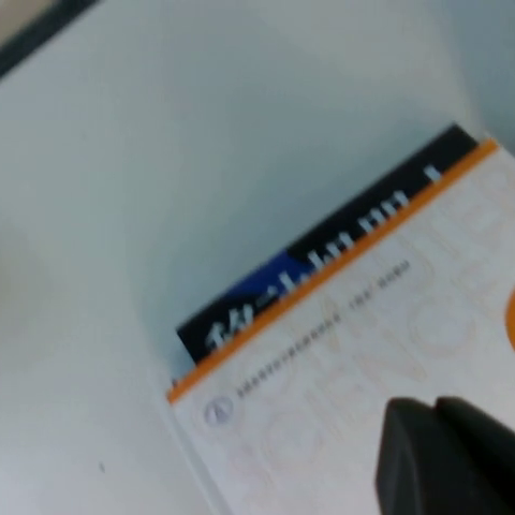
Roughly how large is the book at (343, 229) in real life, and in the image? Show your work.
Physical size ≈ 17.2 cm
Edge pixels: (185, 347), (469, 136)
Apparent size = √((469 − 185)² + (347 − 136)²) = 354 px
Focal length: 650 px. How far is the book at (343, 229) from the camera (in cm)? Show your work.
Distance from the camera = focal length × physical size / apparent size = 650 × 17.2 / 354 = 31.6 cm
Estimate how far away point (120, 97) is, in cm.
50.0
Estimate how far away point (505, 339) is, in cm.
26.2
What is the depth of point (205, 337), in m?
0.33
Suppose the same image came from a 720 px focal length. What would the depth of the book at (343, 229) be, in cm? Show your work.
Distance from the camera = focal length × physical size / apparent size = 720 × 17.2 / 354 = 35.0 cm
